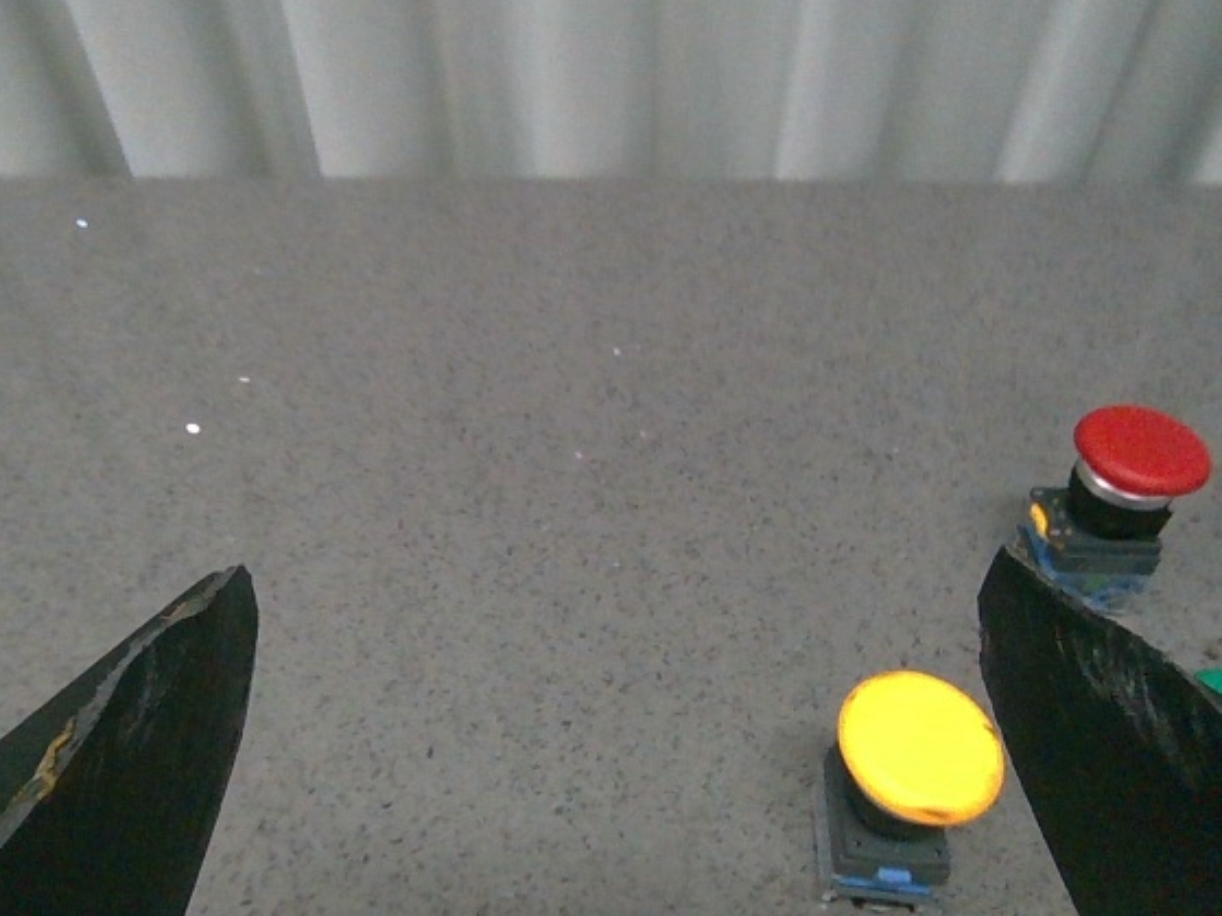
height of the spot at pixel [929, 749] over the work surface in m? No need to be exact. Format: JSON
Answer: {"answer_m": 0.07}
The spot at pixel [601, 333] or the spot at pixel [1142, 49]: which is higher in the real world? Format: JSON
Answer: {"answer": "spot at pixel [1142, 49]"}
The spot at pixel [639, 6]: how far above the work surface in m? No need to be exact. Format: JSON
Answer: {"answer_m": 0.11}
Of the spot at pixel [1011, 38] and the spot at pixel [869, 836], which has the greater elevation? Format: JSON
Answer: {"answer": "spot at pixel [1011, 38]"}
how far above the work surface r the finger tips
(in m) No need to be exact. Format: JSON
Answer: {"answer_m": 0.20}
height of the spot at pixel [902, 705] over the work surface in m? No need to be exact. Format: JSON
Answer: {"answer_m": 0.07}
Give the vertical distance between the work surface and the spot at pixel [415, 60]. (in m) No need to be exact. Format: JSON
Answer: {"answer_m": 0.08}
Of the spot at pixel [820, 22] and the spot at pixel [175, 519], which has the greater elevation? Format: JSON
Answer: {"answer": "spot at pixel [820, 22]"}
